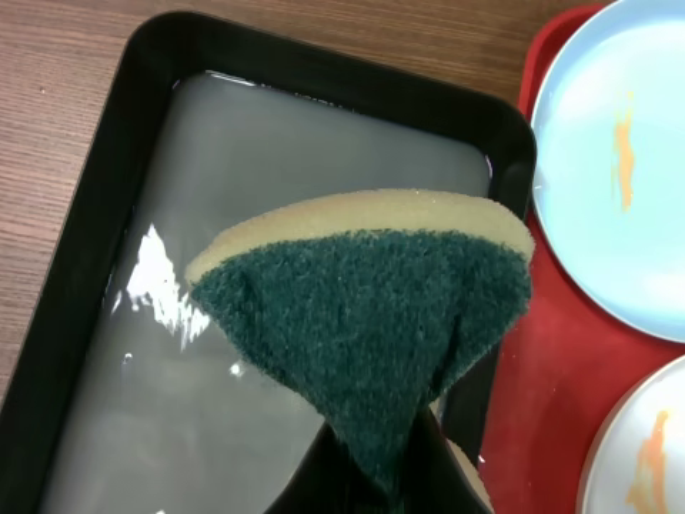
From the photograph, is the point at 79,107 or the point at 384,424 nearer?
the point at 384,424

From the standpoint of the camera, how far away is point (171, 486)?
22.0cm

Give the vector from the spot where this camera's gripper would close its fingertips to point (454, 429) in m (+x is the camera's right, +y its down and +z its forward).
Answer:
(0.045, 0.047, 0.119)

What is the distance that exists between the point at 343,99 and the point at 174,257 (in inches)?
4.52

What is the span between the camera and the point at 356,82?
8.67 inches

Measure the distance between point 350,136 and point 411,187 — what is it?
0.042 meters

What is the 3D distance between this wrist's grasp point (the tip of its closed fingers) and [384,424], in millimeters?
26

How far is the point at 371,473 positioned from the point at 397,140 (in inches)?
7.79

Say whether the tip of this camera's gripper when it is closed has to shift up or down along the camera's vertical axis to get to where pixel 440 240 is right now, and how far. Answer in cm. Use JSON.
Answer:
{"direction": "up", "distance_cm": 3.6}

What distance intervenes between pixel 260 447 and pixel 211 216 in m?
0.114

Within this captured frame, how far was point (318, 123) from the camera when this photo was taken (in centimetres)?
24.4

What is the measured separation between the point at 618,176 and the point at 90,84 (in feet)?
0.928

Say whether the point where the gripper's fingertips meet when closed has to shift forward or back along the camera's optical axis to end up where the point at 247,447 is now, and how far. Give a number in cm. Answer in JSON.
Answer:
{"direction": "forward", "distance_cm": 12.8}

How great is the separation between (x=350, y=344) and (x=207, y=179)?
190 mm

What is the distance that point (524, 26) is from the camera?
259 millimetres

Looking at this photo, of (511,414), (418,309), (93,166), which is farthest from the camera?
(511,414)

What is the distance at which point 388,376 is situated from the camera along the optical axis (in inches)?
2.72

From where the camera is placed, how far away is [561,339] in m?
0.233

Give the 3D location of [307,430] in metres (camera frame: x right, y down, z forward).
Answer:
(-0.016, 0.083, 0.225)

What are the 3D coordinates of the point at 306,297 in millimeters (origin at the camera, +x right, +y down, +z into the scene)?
(-5, 6, 68)

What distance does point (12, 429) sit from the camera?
19.1cm

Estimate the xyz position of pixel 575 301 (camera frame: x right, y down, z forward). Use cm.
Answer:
(12.4, 2.4, 23.6)

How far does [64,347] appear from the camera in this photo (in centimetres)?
21.0

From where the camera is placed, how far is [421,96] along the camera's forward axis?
21.8cm

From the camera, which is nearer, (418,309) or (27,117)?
(418,309)

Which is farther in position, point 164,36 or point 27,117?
point 27,117

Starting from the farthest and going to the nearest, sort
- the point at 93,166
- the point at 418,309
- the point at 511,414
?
1. the point at 511,414
2. the point at 93,166
3. the point at 418,309
